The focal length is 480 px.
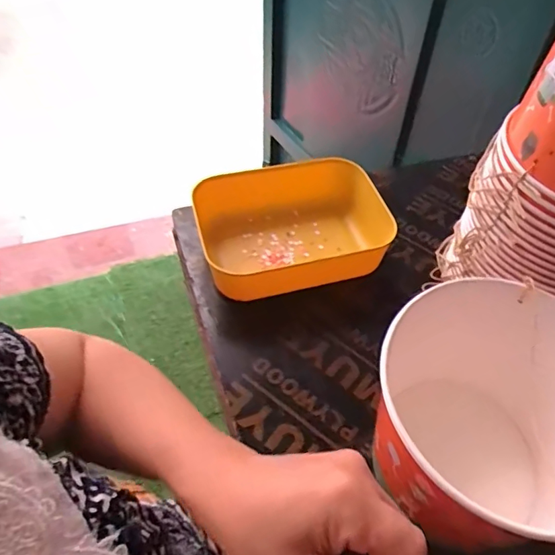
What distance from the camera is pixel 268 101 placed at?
133.7cm

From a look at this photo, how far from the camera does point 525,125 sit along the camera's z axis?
346 mm

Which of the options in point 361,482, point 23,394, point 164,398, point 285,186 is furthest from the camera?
point 285,186

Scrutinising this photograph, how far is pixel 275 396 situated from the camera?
0.420 m

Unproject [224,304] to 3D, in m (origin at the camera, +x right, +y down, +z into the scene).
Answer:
(-0.051, 0.026, 0.480)

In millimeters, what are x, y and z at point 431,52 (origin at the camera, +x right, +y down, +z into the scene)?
(245, -357, 732)

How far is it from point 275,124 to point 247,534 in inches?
47.73

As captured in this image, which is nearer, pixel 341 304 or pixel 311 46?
pixel 341 304

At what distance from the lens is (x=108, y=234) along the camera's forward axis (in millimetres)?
1644

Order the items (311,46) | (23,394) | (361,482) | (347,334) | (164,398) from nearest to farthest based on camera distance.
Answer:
(361,482) → (23,394) → (164,398) → (347,334) → (311,46)

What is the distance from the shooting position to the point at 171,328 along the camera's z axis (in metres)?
1.426

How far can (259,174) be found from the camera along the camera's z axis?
52.2 centimetres

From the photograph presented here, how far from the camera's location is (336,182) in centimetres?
54.4

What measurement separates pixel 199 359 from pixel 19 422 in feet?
3.601

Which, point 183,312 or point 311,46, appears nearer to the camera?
point 311,46

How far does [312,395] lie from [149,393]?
0.464 feet

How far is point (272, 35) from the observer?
119.4 centimetres

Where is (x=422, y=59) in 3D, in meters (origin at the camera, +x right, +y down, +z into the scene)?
(0.239, -0.358, 0.760)

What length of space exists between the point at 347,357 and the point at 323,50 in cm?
87.8

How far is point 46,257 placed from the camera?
1.648 metres

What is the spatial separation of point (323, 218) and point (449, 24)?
39.8cm

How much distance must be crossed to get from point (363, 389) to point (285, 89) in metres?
1.007
